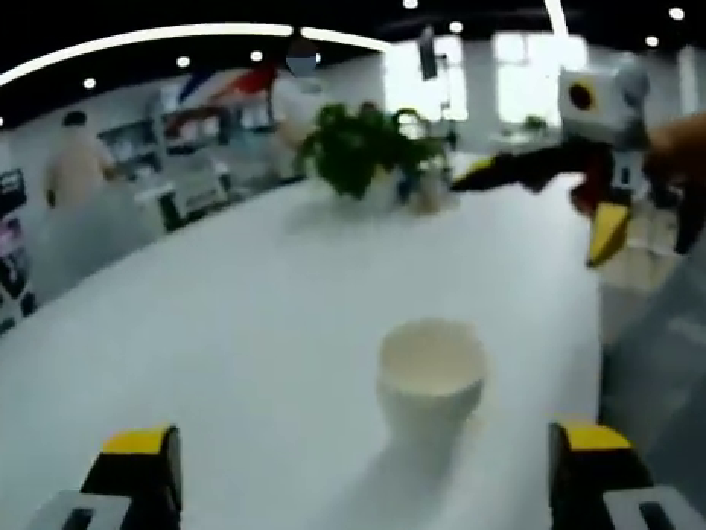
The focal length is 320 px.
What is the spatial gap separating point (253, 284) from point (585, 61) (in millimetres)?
5724

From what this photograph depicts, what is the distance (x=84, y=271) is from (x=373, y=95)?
245.11 inches

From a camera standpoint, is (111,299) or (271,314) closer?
(271,314)

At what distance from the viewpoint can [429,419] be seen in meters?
0.18

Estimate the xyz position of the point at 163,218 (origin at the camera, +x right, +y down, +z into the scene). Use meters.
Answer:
(-1.629, -0.429, 2.438)

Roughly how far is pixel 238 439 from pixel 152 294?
456 mm

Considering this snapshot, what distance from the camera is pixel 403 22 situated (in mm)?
4027

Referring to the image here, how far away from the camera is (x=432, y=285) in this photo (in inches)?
19.19

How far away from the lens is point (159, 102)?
13.234 ft

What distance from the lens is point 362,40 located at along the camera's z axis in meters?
4.67

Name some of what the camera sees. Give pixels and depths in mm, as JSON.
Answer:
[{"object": "white paper cup", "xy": [431, 381], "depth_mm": 179}, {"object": "white table", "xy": [232, 328], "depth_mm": 444}, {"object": "potted green plant", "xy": [361, 153], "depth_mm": 729}]

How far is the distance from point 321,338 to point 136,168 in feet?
16.64

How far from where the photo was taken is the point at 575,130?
0.21m

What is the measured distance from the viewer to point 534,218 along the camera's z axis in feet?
2.36

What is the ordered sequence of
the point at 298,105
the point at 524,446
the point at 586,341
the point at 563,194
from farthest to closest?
the point at 298,105
the point at 563,194
the point at 586,341
the point at 524,446

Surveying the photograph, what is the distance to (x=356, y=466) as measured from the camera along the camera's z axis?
0.765ft

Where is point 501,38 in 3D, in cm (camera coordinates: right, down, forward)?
(242.1, -382.1, 400.1)

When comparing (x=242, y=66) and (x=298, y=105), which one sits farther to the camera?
(x=242, y=66)
